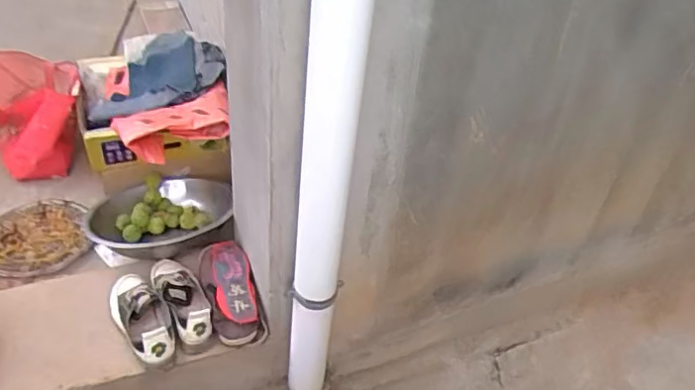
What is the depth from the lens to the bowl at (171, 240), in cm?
132.5
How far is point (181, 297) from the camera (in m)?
1.128
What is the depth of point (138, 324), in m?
1.087
